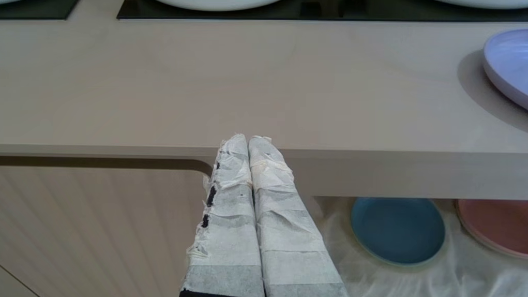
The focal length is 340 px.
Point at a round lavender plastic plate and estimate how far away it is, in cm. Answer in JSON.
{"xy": [516, 50], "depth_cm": 44.2}
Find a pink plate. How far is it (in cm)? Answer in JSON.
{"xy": [507, 224], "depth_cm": 71.4}
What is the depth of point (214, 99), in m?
0.387
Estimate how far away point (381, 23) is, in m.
0.494
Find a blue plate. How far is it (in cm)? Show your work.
Location: (398, 229)
Edges: (353, 230), (445, 232)
Apparent size = sqrt((445 - 353)^2 + (232 - 230)^2) = 92 px
Physical size: about 18.2 cm
Depth = focal length * physical size / apparent size = 340 * 18.2 / 92 = 67.3 cm
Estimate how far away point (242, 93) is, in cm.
39.3
